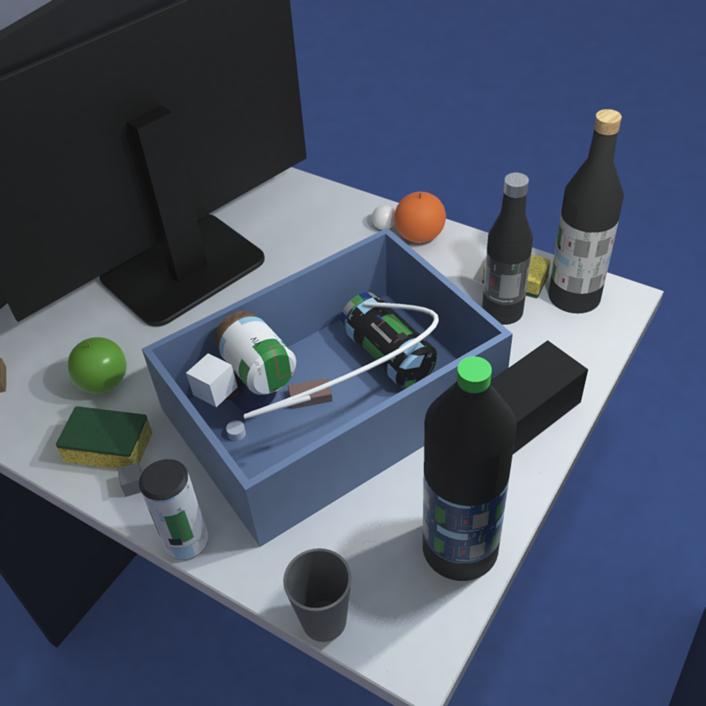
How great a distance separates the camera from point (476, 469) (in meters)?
0.813

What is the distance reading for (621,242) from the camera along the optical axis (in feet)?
8.327

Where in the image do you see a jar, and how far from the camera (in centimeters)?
(255,352), 103.9 centimeters

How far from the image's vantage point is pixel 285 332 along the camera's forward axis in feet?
3.958

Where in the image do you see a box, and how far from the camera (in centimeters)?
(541,390), 106.9 centimeters

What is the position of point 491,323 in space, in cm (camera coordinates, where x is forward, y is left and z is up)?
(107.7, -17.3, 3.6)

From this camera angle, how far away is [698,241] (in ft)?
8.285

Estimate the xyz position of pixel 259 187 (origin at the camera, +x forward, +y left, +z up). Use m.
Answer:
(1.491, 0.161, 0.285)

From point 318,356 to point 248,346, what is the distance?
183 millimetres

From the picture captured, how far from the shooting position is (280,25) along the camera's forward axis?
4.038 ft

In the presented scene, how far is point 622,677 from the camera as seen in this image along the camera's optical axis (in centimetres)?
168.1

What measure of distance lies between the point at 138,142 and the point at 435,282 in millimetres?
434

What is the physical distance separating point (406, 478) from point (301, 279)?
0.301 metres

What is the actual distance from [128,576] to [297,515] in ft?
3.283

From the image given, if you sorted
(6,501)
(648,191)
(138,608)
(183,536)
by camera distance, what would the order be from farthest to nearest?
(648,191) > (138,608) > (6,501) > (183,536)

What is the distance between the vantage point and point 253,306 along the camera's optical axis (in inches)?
44.77

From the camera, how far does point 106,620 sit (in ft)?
5.953

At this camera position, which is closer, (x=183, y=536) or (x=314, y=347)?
(x=183, y=536)

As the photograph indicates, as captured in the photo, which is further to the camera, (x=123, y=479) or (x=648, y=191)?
(x=648, y=191)
